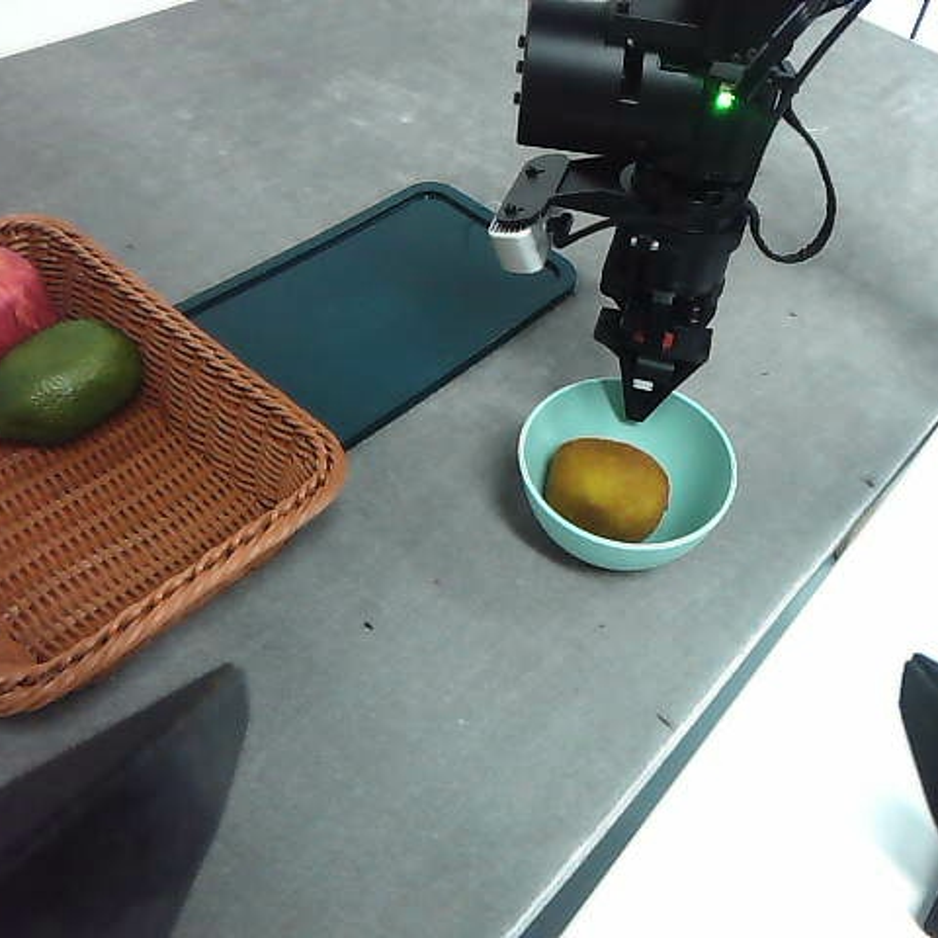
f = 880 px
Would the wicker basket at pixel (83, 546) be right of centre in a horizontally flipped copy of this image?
yes

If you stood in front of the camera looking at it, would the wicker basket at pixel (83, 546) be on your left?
no

